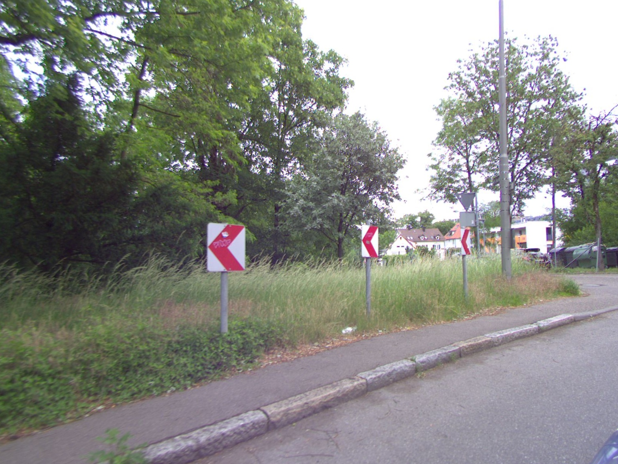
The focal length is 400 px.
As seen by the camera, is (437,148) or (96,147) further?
(437,148)

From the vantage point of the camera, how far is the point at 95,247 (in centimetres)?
915

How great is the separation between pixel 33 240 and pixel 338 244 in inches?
1976

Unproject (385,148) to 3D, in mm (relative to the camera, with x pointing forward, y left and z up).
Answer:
(15802, -3044, 3195)

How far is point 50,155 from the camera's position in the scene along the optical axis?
8761 mm

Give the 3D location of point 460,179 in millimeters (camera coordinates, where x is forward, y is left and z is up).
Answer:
(37994, -14484, 4824)

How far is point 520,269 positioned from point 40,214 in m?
11.6

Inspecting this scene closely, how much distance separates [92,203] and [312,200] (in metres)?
7.33

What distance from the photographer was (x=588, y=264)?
74.7 ft

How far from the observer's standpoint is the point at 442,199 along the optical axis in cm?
3787

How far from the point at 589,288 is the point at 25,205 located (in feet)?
44.5

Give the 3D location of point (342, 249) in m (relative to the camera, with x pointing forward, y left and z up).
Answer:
(62.83, -5.37, -2.69)

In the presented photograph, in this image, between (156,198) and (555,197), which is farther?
(555,197)

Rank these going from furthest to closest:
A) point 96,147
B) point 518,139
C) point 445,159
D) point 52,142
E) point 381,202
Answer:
point 445,159 > point 518,139 > point 381,202 > point 52,142 > point 96,147

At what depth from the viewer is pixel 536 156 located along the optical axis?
30.0 m

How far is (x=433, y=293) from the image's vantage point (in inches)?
300

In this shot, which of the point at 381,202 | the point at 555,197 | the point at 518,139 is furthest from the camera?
the point at 555,197

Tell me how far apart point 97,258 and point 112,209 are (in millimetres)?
2046

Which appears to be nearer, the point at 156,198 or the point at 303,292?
the point at 303,292

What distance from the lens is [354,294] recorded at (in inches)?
308

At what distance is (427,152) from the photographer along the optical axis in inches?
1431

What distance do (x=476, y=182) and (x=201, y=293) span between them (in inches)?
1387

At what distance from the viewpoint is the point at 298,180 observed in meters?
15.2
